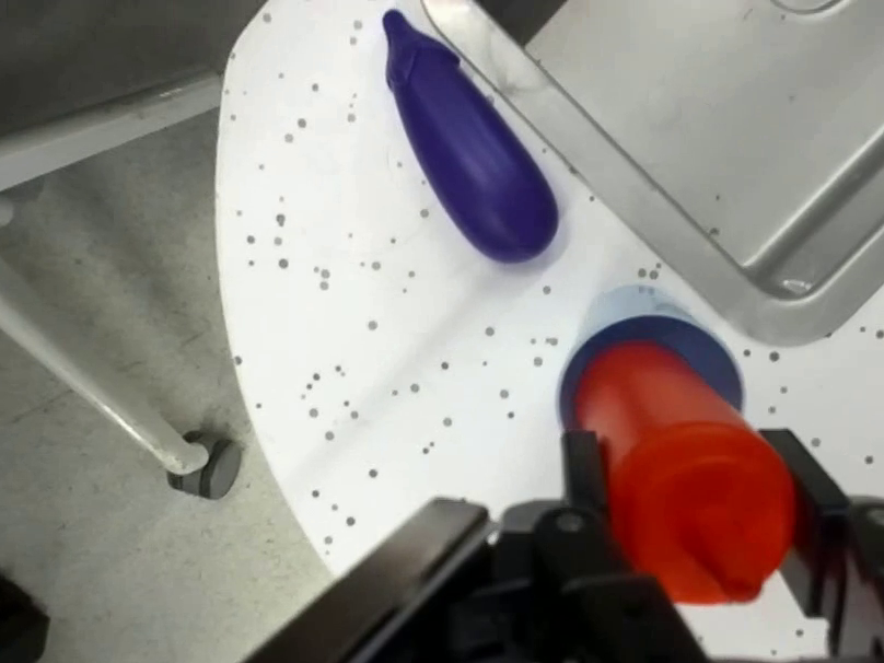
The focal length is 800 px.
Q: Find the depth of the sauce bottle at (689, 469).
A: ~13.9cm
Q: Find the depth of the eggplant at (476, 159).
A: ~23.8cm
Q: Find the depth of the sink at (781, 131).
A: ~31.6cm
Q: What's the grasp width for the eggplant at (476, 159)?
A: ~2.8cm
